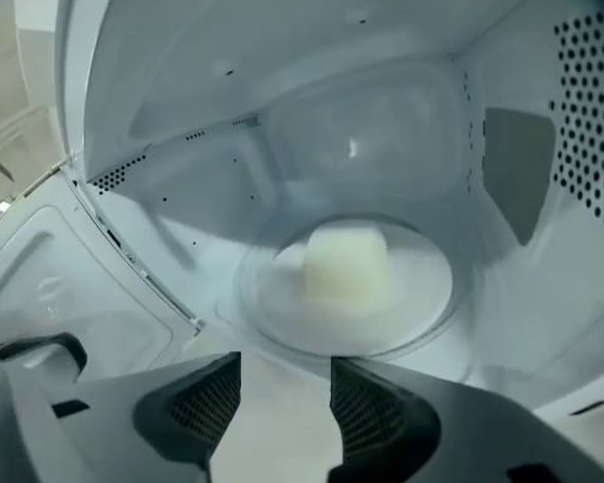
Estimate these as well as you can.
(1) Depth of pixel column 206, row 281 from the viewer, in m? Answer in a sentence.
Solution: Relative to the camera, pixel column 206, row 281 sits at a depth of 0.211 metres.
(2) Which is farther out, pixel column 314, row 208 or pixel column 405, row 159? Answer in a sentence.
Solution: Of pixel column 314, row 208 and pixel column 405, row 159, the more remote from the camera is pixel column 314, row 208.
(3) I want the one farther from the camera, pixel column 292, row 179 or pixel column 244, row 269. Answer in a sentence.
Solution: Of pixel column 292, row 179 and pixel column 244, row 269, the more distant from the viewpoint is pixel column 292, row 179.
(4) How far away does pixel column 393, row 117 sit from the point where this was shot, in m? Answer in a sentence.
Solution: Pixel column 393, row 117 appears at a camera distance of 0.208 metres.
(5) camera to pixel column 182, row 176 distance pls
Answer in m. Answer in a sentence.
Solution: Along the camera's viewing axis, pixel column 182, row 176 is 0.190 metres out.
